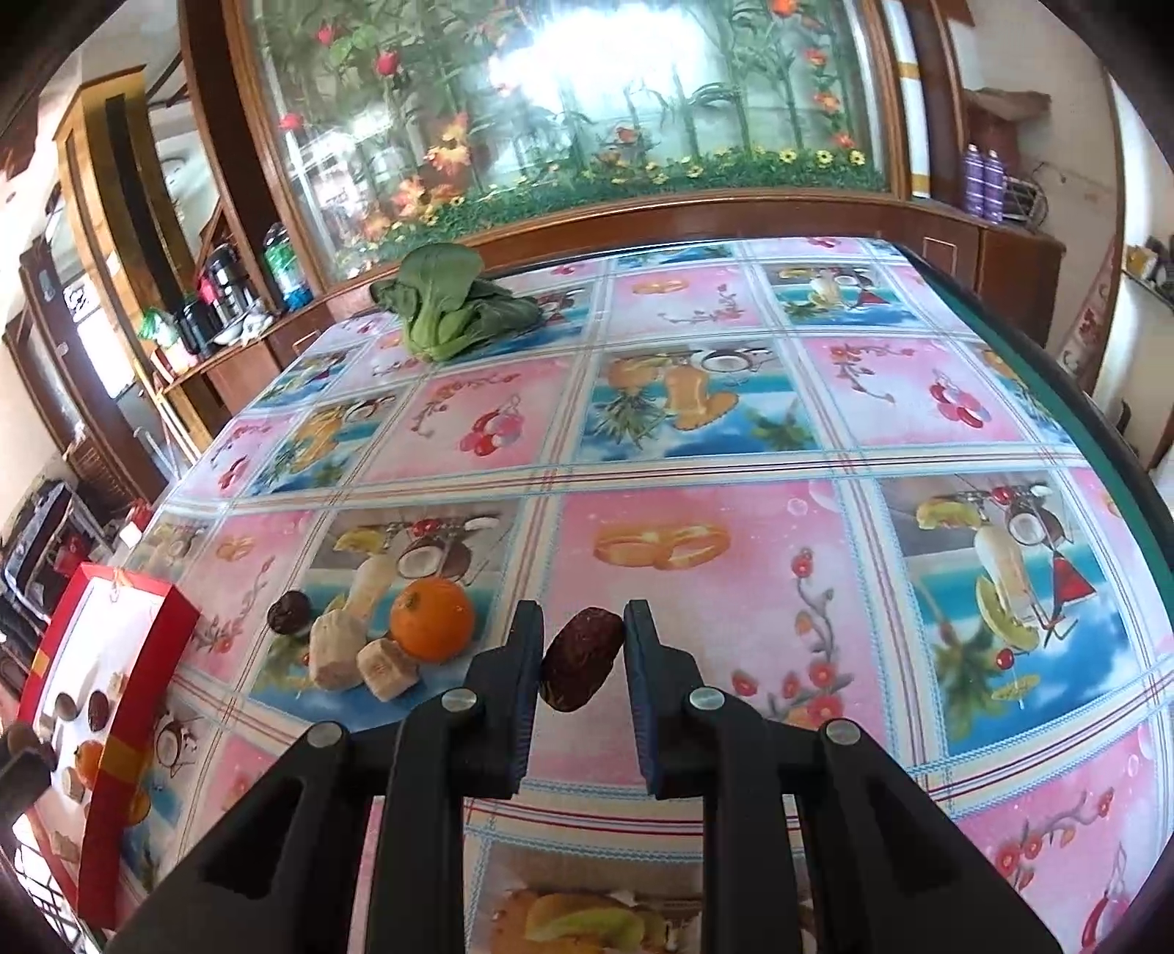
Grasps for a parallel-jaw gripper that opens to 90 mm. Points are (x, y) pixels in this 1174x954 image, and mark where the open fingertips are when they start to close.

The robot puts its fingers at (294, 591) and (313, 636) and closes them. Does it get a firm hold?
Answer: Yes

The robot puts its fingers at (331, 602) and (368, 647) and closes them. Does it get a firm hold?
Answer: No

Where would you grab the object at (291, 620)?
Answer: [[261, 647], [328, 585]]

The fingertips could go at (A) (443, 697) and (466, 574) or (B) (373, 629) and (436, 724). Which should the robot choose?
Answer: A

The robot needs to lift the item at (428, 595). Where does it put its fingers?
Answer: [[408, 580], [475, 710]]

